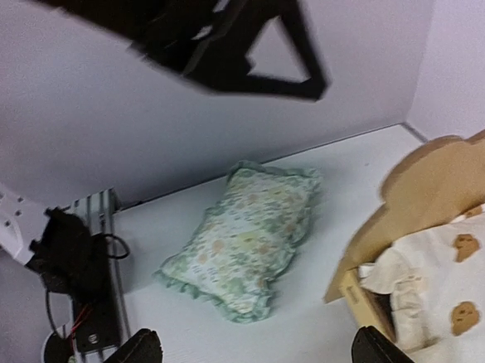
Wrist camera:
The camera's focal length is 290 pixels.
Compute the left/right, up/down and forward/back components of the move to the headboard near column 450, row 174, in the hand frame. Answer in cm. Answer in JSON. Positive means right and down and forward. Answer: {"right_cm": 18.2, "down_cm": -0.8, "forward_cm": 15.1}
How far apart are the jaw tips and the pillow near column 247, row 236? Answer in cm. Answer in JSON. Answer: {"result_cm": 27.4}
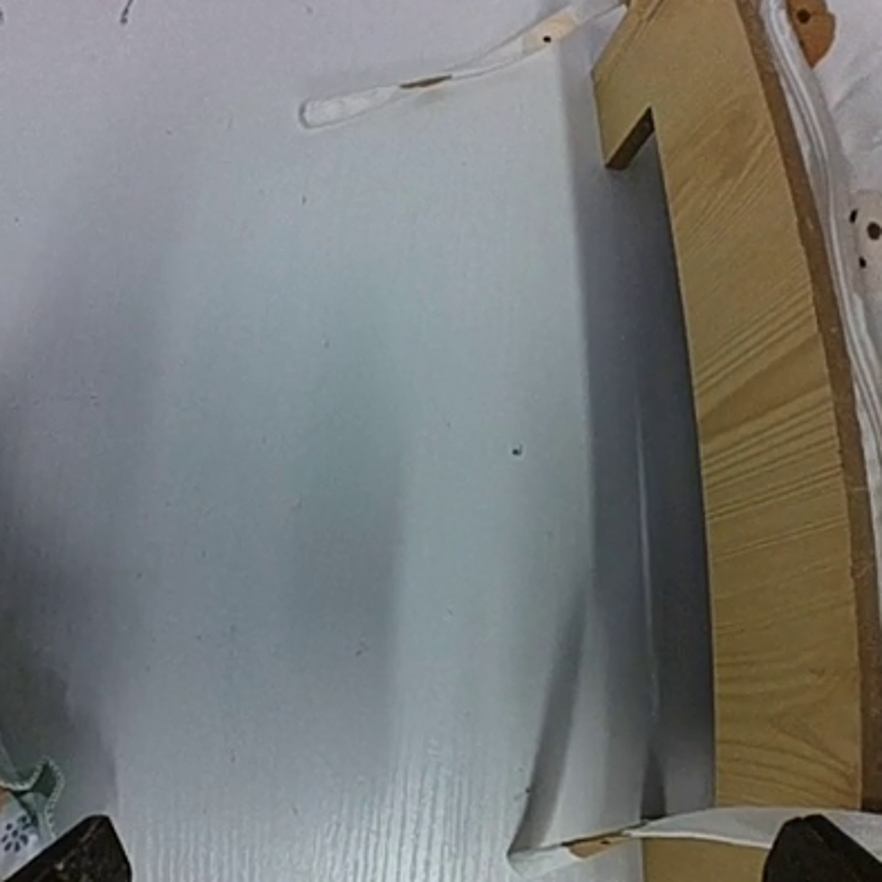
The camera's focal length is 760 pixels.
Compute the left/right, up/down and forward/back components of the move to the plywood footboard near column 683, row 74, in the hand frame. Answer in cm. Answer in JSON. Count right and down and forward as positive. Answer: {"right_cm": 8.1, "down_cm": -11.9, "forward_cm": 22.0}
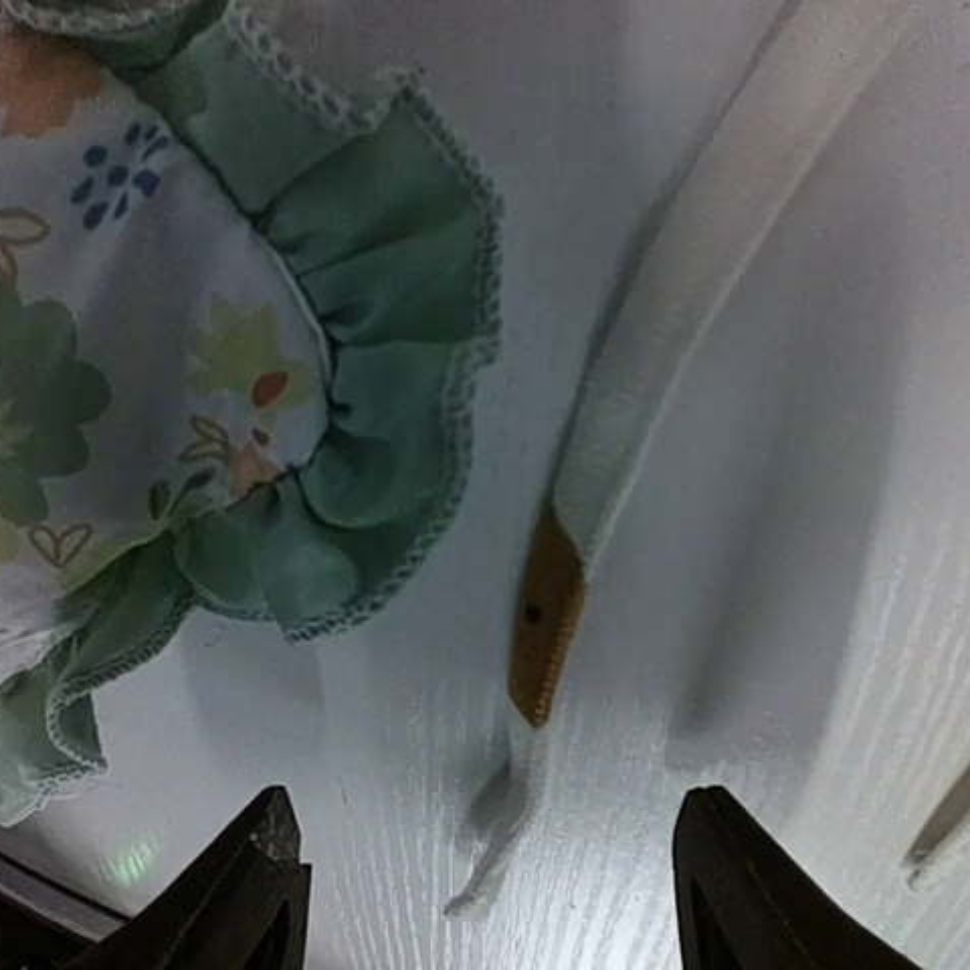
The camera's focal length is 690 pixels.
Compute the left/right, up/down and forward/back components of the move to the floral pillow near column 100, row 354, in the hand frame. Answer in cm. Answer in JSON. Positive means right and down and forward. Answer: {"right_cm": -3.5, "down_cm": -7.4, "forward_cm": -0.9}
